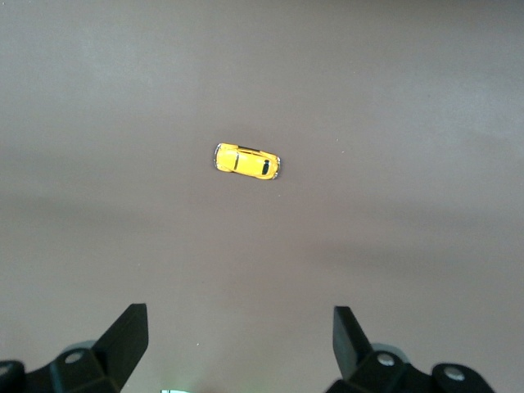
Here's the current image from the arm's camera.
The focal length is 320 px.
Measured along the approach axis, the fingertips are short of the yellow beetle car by 38 cm.
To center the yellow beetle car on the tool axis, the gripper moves 3 cm left and 8 cm up.
